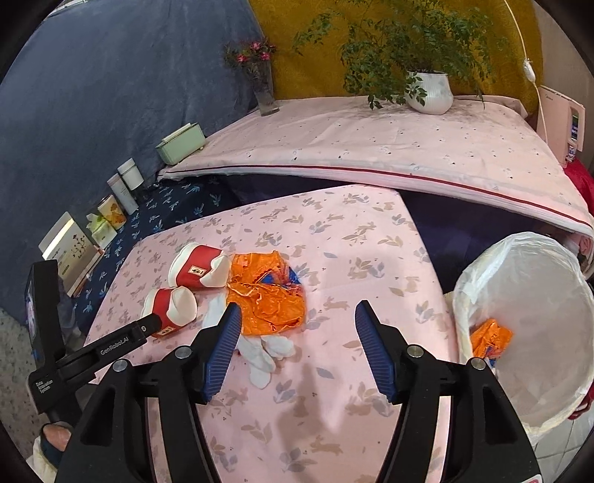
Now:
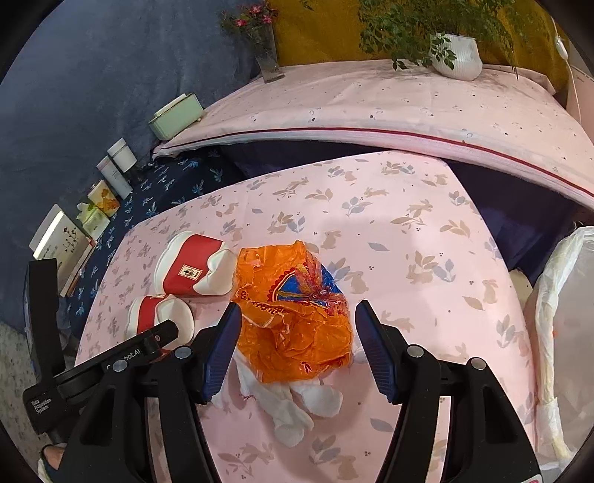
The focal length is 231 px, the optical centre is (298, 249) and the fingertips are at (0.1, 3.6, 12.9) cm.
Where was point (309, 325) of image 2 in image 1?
[275, 299]
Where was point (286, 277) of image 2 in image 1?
[265, 274]
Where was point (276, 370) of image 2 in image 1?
[252, 327]
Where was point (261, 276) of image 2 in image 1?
[248, 273]
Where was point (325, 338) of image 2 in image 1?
[286, 309]
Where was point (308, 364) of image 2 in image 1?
[274, 325]
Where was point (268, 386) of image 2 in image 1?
[247, 338]
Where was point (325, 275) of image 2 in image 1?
[291, 273]
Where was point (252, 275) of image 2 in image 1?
[241, 271]
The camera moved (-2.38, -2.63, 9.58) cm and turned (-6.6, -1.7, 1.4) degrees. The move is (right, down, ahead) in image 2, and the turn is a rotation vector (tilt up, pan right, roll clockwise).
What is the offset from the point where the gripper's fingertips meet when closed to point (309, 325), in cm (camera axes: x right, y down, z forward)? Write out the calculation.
Match in image 1: (275, 299)
Lens distortion: small
Corrected for the turn = (275, 299) rotated by (6.6, 1.7, -1.4) degrees = (283, 272)
Disparity in y = 272 - 325 = -53 px
Pixels from centre = 272 - 249 = 23 px
Depth = (focal length · move down - pixels from centre · move ahead) / disparity = (231 · (-2.63) - 23 · 9.58) / (-53) = (-607.53 - 220.34) / (-53) = -827.87 / (-53) = 15.6 cm
Right of the camera ≈ 0.8 cm
Down from the camera ≈ 5.3 cm
Offset = (right, down, depth) - fingertips = (0.8, 5.3, 15.6) - (0.1, 3.6, 12.9) = (0.7, 1.7, 2.7) cm
If I closed now, would that point be between the fingertips? no
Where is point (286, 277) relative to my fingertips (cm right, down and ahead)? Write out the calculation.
Match in image 1: (265, 274)
Lens distortion: small
Corrected for the turn = (265, 274) rotated by (6.6, 1.7, -1.4) degrees = (272, 248)
Disparity in y = 248 - 277 = -29 px
Pixels from centre = 248 - 249 = -1 px
Depth = (focal length · move down - pixels from centre · move ahead) / disparity = (231 · (-2.63) - (-1) · 9.58) / (-29) = (-607.53 - (-9.58)) / (-29) = -597.95 / (-29) = 20.6 cm
Right of the camera = (x - centre x) · depth / focal length = (286 - 298) · 20.6 / 231 = -1.1 cm
Down from the camera = (y - centre y) · depth / focal length = (277 - 249) · 20.6 / 231 = 2.5 cm
Offset = (right, down, depth) - fingertips = (-1.1, 2.5, 20.6) - (0.1, 3.6, 12.9) = (-1.2, -1.1, 7.7) cm
If I closed now, would that point be between the fingertips? no
